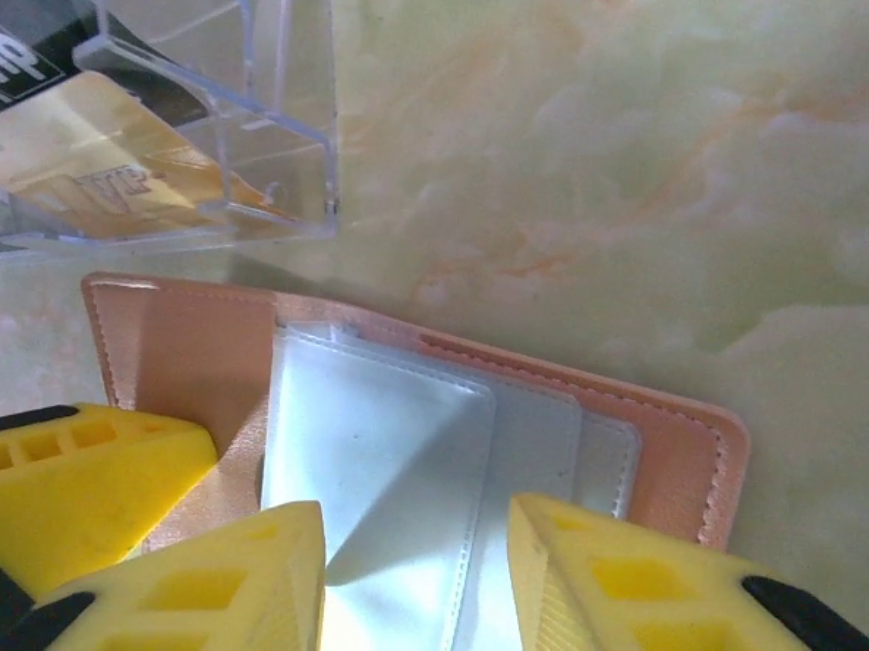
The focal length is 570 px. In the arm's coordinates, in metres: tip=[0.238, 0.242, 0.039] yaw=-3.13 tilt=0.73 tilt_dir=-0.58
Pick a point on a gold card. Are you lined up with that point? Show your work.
Gold card: pixel (79, 151)
Spot straight below the gripper: (477, 485)
Gap right in the picture ≈ -0.080 m
Gap up in the picture ≈ 0.069 m
Picture right, in the arm's axes = (cos(yaw), sin(yaw)) = (cos(-3.13), sin(-3.13)) = (-1.000, -0.012)
Picture up, in the arm's axes = (-sin(yaw), cos(yaw)) = (0.012, -1.000)
Move = gap right × picture right + gap up × picture up = -0.080 × (-1.000, -0.012) + 0.069 × (0.012, -1.000) = (0.081, -0.068) m
Goal = tip + move = (0.238, 0.242) + (0.081, -0.068) = (0.319, 0.174) m
Distance to move = √(0.081² + (-0.068)²) = 0.106 m
Lined up (within 0.02 m)? 0.106 ≥ 0.02, so no
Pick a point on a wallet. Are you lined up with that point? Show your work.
Wallet: pixel (183, 346)
Spot straight below the gripper: (477, 485)
Gap right in the picture ≈ -0.093 m
Gap up in the picture ≈ 0.021 m
Picture right, in the arm's axes = (cos(yaw), sin(yaw)) = (cos(-3.13), sin(-3.13)) = (-1.000, -0.012)
Picture up, in the arm's axes = (-sin(yaw), cos(yaw)) = (0.012, -1.000)
Move = gap right × picture right + gap up × picture up = -0.093 × (-1.000, -0.012) + 0.021 × (0.012, -1.000) = (0.093, -0.020) m
Goal = tip + move = (0.238, 0.242) + (0.093, -0.020) = (0.331, 0.222) m
Distance to move = √(0.093² + (-0.020)²) = 0.095 m
Lined up (within 0.02 m)? 0.095 ≥ 0.02, so no
